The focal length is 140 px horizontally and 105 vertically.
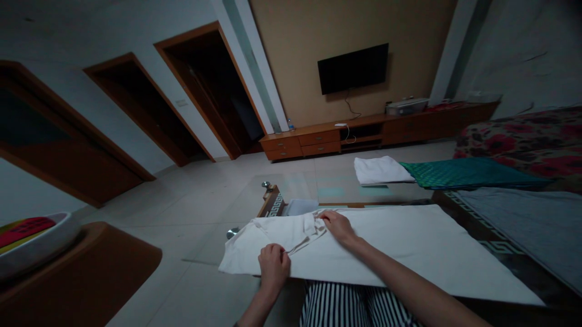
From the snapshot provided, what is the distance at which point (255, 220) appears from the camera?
55.0 centimetres

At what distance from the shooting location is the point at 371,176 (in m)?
0.638

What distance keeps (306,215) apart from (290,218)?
0.065 metres

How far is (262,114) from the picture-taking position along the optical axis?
6.469 ft

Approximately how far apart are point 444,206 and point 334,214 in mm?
673

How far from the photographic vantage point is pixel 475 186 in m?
0.503

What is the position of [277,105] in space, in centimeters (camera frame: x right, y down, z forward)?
(-21.9, -113.7, 192.1)

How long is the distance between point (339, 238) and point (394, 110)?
2.048m

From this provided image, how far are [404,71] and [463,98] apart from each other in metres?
0.733

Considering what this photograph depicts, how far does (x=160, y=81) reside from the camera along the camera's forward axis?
6.069 feet

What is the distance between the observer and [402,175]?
1.923ft

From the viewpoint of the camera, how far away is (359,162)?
76.8cm

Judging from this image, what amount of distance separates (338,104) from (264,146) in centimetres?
123.7

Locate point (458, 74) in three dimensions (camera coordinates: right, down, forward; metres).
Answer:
(1.684, -1.281, 1.440)

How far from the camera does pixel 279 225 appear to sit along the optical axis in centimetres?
51.8

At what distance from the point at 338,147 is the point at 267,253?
172.9 centimetres

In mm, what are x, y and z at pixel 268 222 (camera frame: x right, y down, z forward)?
(-95, 275, 541)

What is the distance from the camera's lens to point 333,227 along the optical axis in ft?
1.311
